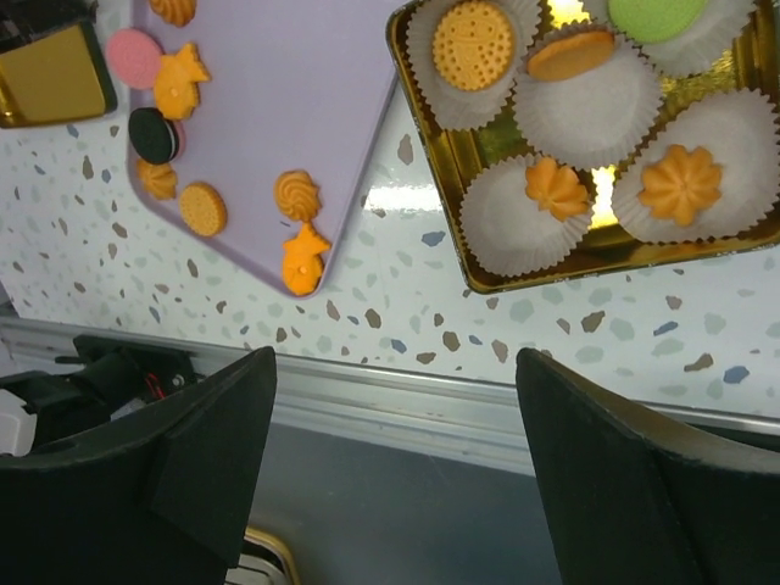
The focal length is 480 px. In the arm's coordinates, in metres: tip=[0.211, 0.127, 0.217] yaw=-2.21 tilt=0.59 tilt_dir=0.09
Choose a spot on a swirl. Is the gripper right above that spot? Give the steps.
Swirl: pixel (296, 194)
Going straight down, the gripper lands at: (520, 210)
Gap right in the image: about -0.172 m
Gap up in the image: about -0.005 m, after correcting for the viewing angle (in raw pixels, the point is above the landing spot)
Image right, in the arm's axes = (cos(yaw), sin(yaw)) = (cos(-2.21), sin(-2.21)) = (-0.597, -0.803)
Image up, in the arm's axes = (-sin(yaw), cos(yaw)) = (0.803, -0.597)
Move = gap right * image right + gap up * image up = -0.172 * (-0.597, -0.803) + (-0.005) * (0.803, -0.597) = (0.099, 0.141) m
Target = tip + move = (0.211, 0.127) + (0.099, 0.141) = (0.310, 0.268) m
Distance to move = sqrt(0.099^2 + 0.141^2) = 0.172 m
Lined up (within 0.02 m)? 0.172 >= 0.02, so no
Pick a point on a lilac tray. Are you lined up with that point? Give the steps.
Lilac tray: pixel (301, 70)
Going straight down, the gripper lands at: (520, 210)
Gap right in the image: about -0.164 m
Gap up in the image: about 0.082 m
Image right, in the arm's axes = (cos(yaw), sin(yaw)) = (cos(-2.21), sin(-2.21)) = (-0.597, -0.803)
Image up, in the arm's axes = (-sin(yaw), cos(yaw)) = (0.803, -0.597)
Move = gap right * image right + gap up * image up = -0.164 * (-0.597, -0.803) + 0.082 * (0.803, -0.597) = (0.164, 0.083) m
Target = tip + move = (0.211, 0.127) + (0.164, 0.083) = (0.375, 0.210) m
Distance to move = sqrt(0.164^2 + 0.083^2) = 0.184 m
Lined up (within 0.02 m)? 0.184 >= 0.02, so no
